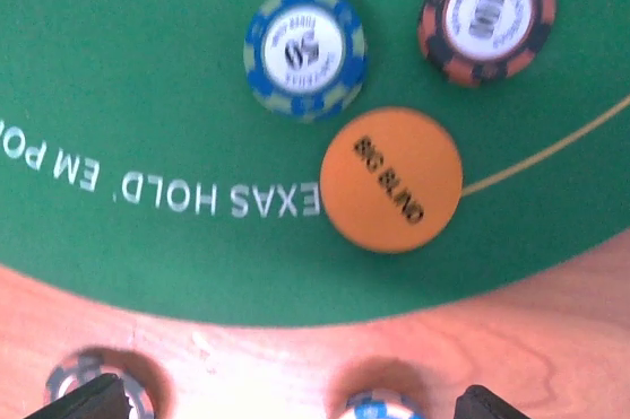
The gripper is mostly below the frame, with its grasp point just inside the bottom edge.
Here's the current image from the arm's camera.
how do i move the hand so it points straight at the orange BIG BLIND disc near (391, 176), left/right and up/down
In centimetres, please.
right 3.3 and up 2.8

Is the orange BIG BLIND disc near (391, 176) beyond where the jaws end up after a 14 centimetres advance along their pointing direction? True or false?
False.

